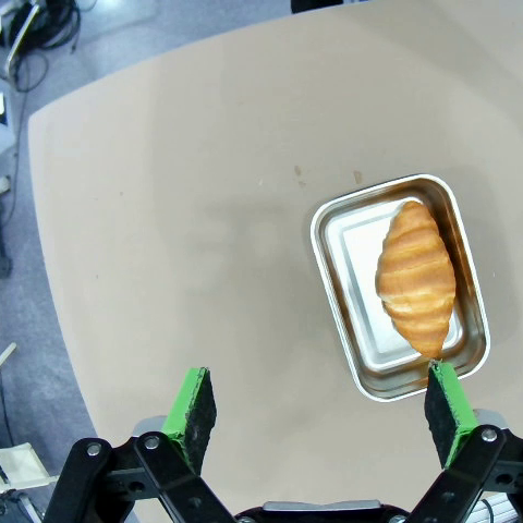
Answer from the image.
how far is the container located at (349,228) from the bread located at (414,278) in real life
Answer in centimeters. About 8.0 cm.
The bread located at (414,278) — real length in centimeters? About 13.6 cm.
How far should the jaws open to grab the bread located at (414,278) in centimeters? About 7.0 cm.
